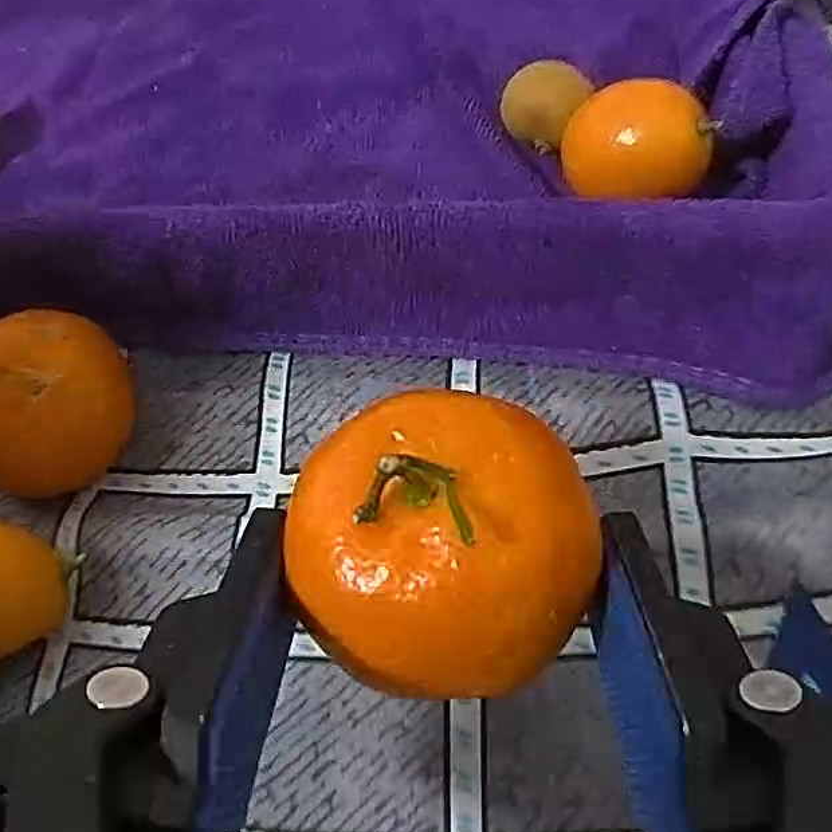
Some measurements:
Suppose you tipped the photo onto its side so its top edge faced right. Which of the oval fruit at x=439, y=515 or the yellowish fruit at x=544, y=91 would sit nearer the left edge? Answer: the oval fruit
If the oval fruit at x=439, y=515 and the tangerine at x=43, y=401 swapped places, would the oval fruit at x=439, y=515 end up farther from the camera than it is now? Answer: yes
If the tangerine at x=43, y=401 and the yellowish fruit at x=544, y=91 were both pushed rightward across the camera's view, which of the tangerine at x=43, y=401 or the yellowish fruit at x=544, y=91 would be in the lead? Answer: the yellowish fruit
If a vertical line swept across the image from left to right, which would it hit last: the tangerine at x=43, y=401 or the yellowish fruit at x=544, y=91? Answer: the yellowish fruit
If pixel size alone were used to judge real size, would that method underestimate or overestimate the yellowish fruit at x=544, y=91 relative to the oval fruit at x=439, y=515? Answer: underestimate
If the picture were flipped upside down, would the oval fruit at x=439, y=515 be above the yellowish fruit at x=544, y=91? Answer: yes
